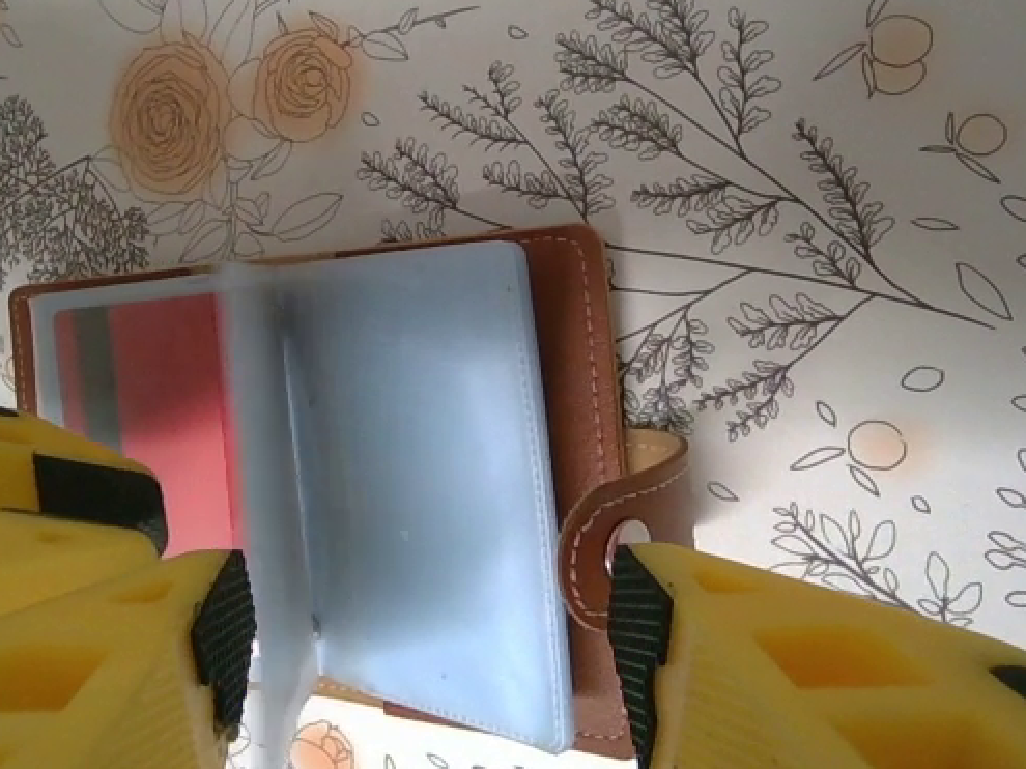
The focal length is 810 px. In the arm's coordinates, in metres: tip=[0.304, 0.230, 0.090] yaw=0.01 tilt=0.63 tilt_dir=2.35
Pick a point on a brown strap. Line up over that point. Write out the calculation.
Brown strap: pixel (649, 494)
Where the gripper would land: (586, 463)
Offset right in the image ~ 0.012 m
Offset up in the image ~ -0.004 m
Image right, in the arm's axes = (cos(yaw), sin(yaw)) = (cos(0.01), sin(0.01)) = (1.000, 0.010)
Image up, in the arm's axes = (-sin(yaw), cos(yaw)) = (-0.010, 1.000)
Move = offset right * image right + offset up * image up = 0.012 * (1.000, 0.010) + (-0.004) * (-0.010, 1.000) = (0.012, -0.004) m
New position = tip + move = (0.304, 0.230) + (0.012, -0.004) = (0.316, 0.226) m
Length of the move = sqrt(0.012**2 + (-0.004)**2) = 0.013 m
Lined up to begin with (within 0.02 m)? 0.013 < 0.02, so yes
